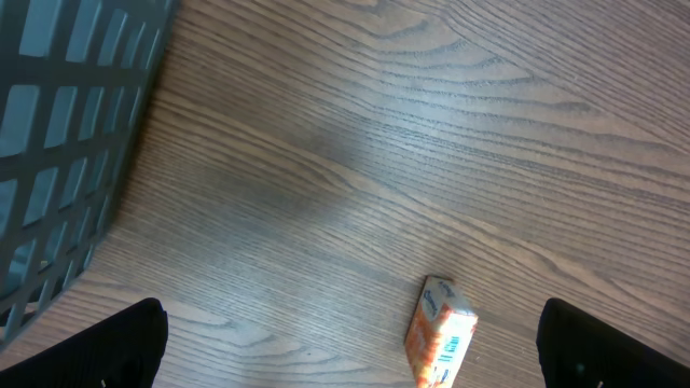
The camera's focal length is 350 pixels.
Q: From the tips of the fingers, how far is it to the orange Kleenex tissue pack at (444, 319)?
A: approx. 0.184 metres
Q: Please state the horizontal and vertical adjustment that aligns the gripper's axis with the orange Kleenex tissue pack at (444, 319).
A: right by 0.072 metres and down by 0.121 metres
